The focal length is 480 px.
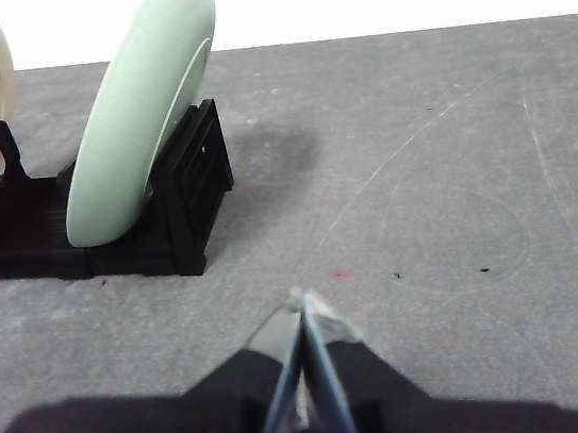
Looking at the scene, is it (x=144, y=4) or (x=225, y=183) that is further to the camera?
(x=225, y=183)

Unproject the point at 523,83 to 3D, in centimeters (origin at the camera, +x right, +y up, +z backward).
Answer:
(24.7, 14.0, -50.0)

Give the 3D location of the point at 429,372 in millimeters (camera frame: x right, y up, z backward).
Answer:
(70, -78, -238)

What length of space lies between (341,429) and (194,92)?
11.12 inches

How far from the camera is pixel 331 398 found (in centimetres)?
8.7

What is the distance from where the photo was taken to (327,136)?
463mm

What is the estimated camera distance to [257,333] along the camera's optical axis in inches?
4.11

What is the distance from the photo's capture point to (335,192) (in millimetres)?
382

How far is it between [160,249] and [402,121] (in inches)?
10.68

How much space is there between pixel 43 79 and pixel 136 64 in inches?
23.23

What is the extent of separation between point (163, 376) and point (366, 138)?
283mm

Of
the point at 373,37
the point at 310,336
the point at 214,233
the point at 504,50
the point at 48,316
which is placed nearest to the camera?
the point at 310,336

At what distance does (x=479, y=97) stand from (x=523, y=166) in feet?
0.461

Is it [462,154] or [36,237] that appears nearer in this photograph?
[36,237]

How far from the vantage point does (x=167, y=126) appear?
10.71 inches

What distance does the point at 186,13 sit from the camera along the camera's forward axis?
0.838ft

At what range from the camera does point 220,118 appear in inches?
20.85

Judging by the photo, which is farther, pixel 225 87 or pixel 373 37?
pixel 373 37

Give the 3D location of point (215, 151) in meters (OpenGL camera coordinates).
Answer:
(-0.056, 0.050, -0.368)

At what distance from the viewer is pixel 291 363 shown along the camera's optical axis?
0.336ft

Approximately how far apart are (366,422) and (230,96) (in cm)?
54.8

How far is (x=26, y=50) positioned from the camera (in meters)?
0.770

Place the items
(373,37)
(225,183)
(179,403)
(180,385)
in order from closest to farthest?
1. (179,403)
2. (180,385)
3. (225,183)
4. (373,37)
